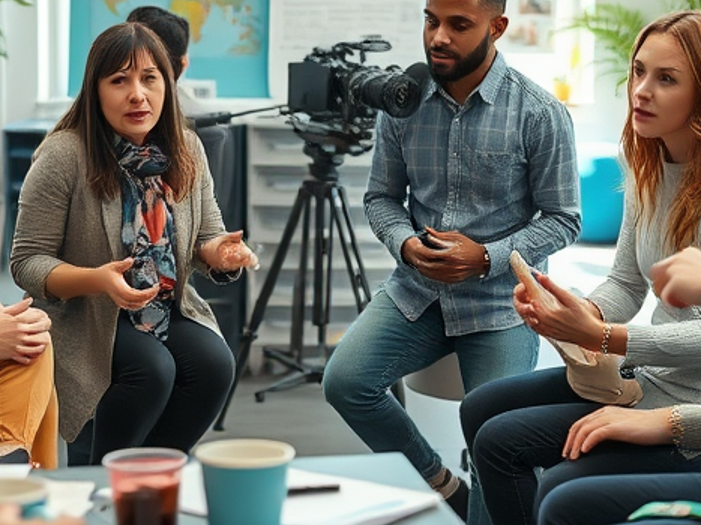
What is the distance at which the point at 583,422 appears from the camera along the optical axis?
7.90ft

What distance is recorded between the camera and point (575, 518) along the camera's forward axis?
216 centimetres

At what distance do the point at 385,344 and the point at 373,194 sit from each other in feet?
1.43

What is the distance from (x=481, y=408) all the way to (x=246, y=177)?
277 cm

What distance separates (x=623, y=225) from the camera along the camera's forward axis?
9.16 feet

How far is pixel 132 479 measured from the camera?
1.41 m

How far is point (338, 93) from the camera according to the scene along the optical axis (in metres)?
4.23

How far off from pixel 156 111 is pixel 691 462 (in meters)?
1.50

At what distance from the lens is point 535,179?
333 centimetres

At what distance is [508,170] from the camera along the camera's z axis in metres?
3.32

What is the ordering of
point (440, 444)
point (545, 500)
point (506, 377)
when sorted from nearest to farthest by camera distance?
point (545, 500) < point (506, 377) < point (440, 444)

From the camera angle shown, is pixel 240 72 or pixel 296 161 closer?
pixel 296 161

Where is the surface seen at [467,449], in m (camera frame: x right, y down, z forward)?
(0.27, 0.43, 3.21)

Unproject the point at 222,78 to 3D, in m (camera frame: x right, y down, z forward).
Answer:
(-0.65, -0.93, 7.02)

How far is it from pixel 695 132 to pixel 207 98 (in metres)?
4.64

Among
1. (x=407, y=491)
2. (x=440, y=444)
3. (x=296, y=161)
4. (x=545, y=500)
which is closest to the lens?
(x=407, y=491)

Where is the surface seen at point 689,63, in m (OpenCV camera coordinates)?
(0.63, -0.37, 2.61)

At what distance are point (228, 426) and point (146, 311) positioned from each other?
1306mm

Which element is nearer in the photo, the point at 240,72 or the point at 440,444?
the point at 440,444

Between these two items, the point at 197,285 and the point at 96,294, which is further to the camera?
the point at 197,285

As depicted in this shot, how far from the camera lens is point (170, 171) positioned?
10.7 ft

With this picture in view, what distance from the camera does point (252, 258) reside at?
326 cm

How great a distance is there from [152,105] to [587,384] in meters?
1.20
